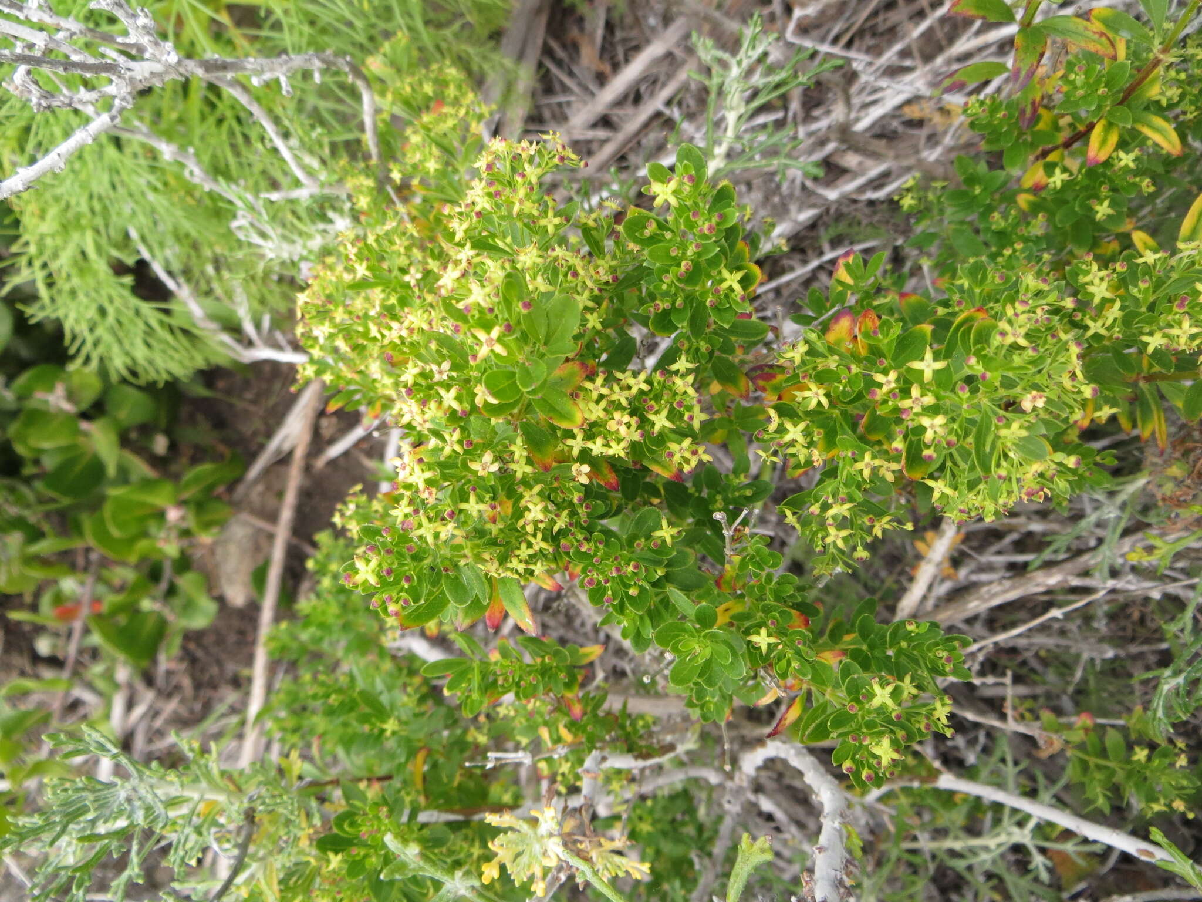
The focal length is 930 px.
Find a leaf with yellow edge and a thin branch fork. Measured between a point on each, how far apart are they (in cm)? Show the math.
Leaf with yellow edge: at (1081, 34), depth ≈ 23.3 cm
Thin branch fork: at (1043, 814), depth ≈ 26.0 cm
Gap across the image ≈ 20.6 cm
Depth gap = 26.0 - 23.3 = 2.7 cm
Straight-line distance = √(gap across the image² + depth gap²) = √(20.6² + 2.7²) = 20.8 cm
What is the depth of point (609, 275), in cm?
22.2
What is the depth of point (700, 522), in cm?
24.2
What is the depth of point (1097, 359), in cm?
22.7
